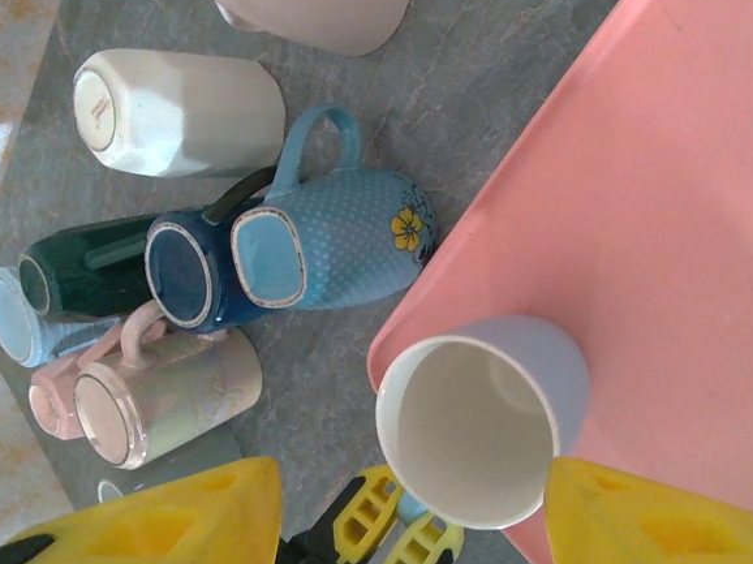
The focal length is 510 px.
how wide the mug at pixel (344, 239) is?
Probably around 11 centimetres.
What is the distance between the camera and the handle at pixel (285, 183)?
About 26 centimetres.
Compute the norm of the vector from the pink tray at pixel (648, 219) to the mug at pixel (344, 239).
Around 15 centimetres, point to point.
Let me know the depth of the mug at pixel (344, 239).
It's 26 centimetres away.
